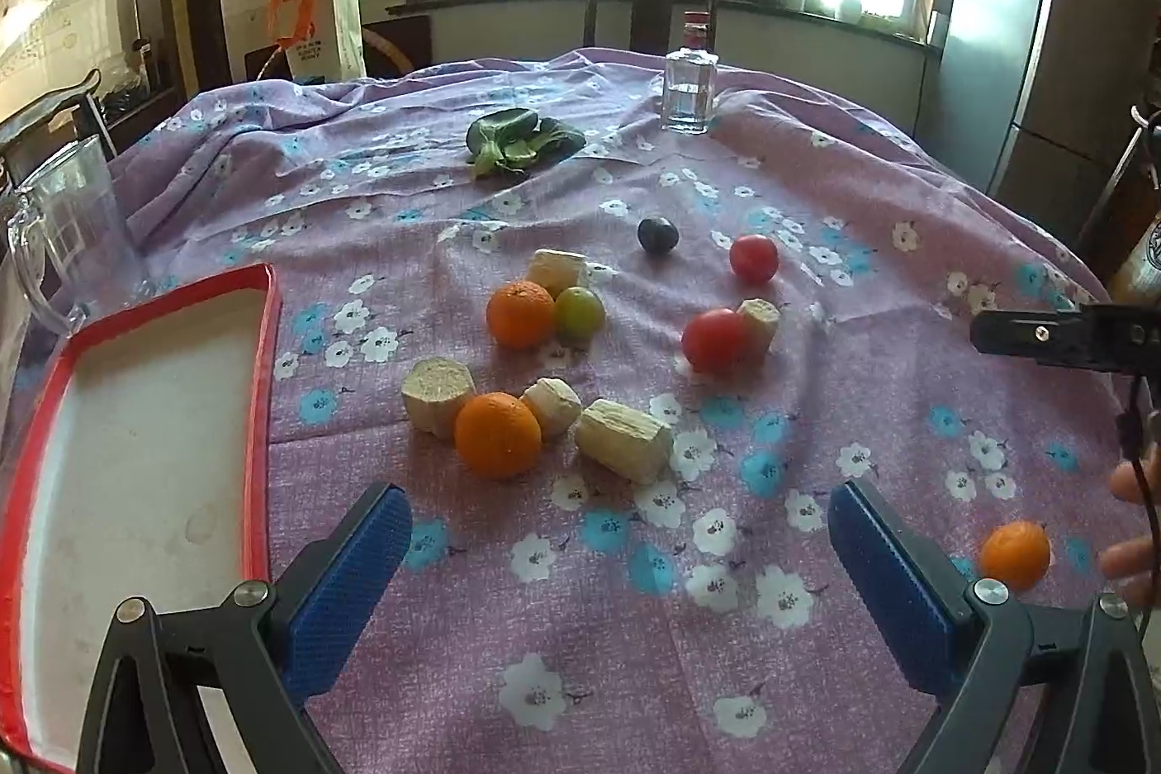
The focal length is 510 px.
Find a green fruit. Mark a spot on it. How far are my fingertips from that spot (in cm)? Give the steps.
Where the fingertips would meet: pixel (620, 472), depth: about 13.1 cm
Green fruit: pixel (580, 312), depth: about 26.7 cm
Ahead = object depth - fingertip depth = 26.7 - 13.1 = 13.6 cm
Right of the fingertips: about -2.1 cm
Down from the fingertips: about -4.9 cm
Distance = sqrt(ahead^2 + right^2 + down^2) = sqrt(13.6^2 + (-2.1)^2 + (-4.9)^2) = 14.6 cm
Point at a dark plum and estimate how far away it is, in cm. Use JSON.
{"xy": [657, 233], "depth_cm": 33.2}
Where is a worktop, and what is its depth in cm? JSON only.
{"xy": [778, 128], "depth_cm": 46.1}
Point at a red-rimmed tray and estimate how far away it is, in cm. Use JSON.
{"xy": [261, 401], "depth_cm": 20.3}
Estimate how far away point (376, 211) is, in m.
0.38
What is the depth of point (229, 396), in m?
0.22
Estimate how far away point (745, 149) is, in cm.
49.3
